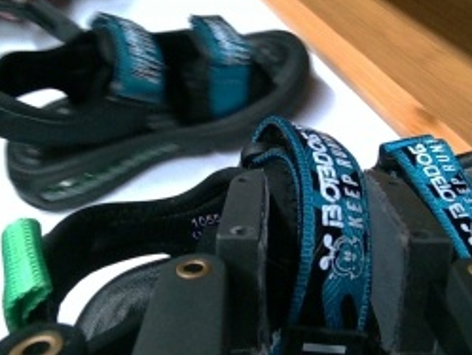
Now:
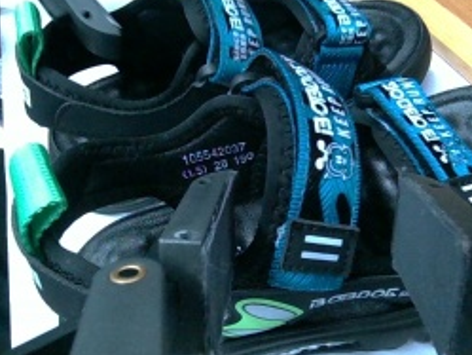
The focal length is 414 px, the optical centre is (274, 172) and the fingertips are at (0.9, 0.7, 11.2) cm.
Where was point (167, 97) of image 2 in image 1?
[87, 109]
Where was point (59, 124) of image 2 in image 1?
[8, 133]
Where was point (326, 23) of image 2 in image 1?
[222, 50]
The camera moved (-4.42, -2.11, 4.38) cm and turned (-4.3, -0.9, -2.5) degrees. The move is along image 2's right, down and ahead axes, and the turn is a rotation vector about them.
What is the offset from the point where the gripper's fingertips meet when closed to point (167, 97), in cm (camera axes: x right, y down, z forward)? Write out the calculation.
In image 1: (87, 109)
Lens distortion: small
With the camera's turn undone = (87, 109) rotated by (4.3, 0.9, 2.5) degrees = (96, 69)
Parallax in x = 96 - 167 = -71 px
Pixels from centre = 96 - 274 = -178 px
Depth = (focal length * move right - pixels from centre * move ahead) / parallax = (414 * (-4.42) - (-178) * 4.38) / (-71) = (-1829.88 - (-779.64)) / (-71) = -1050.24 / (-71) = 14.8 cm
Right of the camera = (x - centre x) * depth / focal length = (167 - 274) * 14.8 / 414 = -3.8 cm
Down from the camera = (y - centre y) * depth / focal length = (97 - 172) * 14.8 / 414 = -2.7 cm
Offset = (right, down, depth) - fingertips = (-3.8, -2.7, 14.8) - (0.9, 0.7, 11.2) = (-4.7, -3.4, 3.6) cm
If I closed now, would that point be between the fingertips? no
